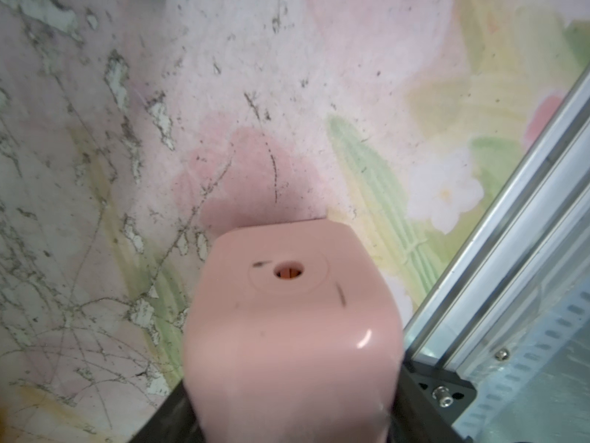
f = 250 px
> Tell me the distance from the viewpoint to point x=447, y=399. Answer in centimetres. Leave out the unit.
17.9
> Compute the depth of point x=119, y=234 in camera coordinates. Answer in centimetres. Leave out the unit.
12.0
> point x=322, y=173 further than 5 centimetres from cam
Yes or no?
Yes.
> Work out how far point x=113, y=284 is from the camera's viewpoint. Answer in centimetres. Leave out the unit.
12.9
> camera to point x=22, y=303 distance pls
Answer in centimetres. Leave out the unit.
12.7
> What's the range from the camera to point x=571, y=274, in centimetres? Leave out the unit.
16.0
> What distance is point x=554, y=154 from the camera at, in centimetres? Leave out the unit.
13.1
